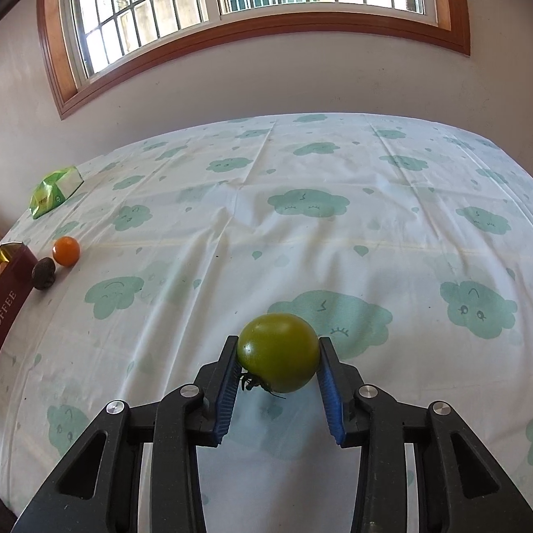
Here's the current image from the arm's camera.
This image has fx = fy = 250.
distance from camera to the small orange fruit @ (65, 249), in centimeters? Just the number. 20.6
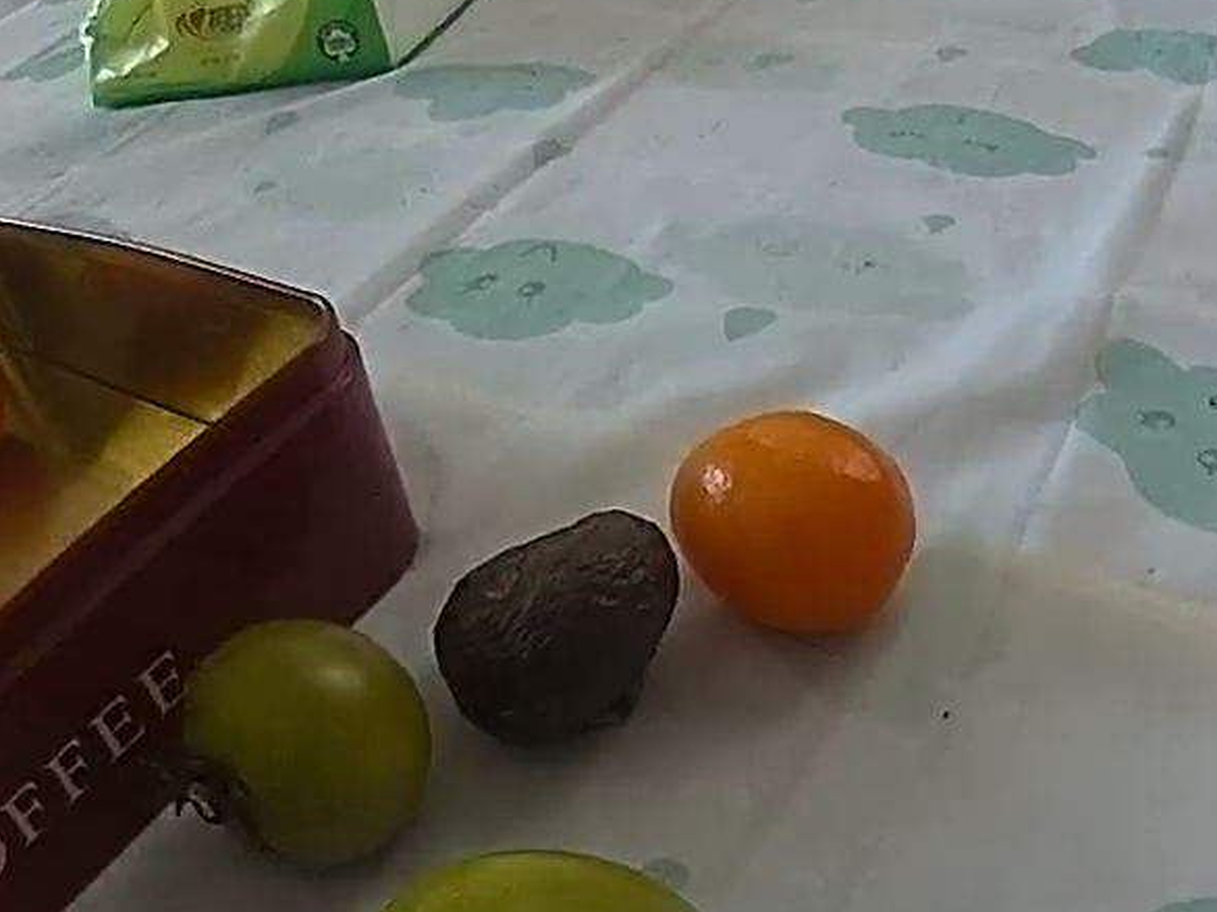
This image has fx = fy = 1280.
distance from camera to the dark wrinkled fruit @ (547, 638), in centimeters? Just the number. 18.5
